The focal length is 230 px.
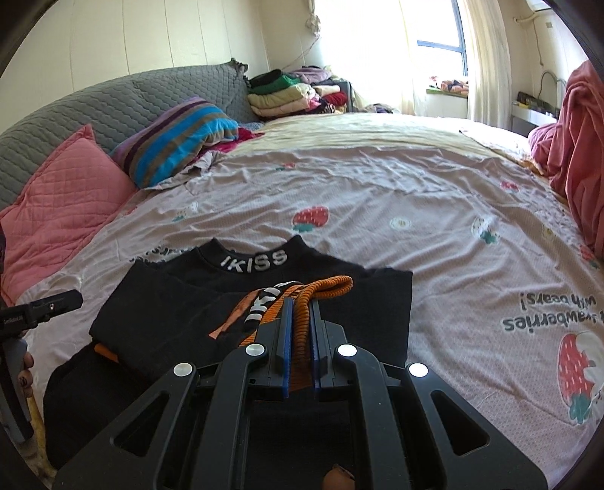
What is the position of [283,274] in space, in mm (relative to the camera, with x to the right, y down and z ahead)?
(-20, 32, 276)

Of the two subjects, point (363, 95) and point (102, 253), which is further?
point (363, 95)

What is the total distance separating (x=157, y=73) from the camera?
2.776 ft

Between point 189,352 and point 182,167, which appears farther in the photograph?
point 182,167

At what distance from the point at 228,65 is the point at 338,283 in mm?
2036

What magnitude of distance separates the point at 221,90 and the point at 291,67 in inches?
54.42

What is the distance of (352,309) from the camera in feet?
0.70

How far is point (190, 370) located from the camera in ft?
0.21

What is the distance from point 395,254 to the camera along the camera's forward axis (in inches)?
11.15

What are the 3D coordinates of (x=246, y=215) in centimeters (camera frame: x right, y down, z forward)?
(-9.6, -5.7, 40.6)

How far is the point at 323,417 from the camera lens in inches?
5.34

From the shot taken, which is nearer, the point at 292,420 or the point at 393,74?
the point at 292,420

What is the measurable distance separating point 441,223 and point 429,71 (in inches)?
105.20

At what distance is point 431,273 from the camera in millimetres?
244

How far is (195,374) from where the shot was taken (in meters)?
0.06

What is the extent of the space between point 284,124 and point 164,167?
851 millimetres

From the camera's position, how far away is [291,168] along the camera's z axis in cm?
54.8

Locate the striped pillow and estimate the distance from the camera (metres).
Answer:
(177, 140), 0.715 metres

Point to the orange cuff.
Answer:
[325, 290]
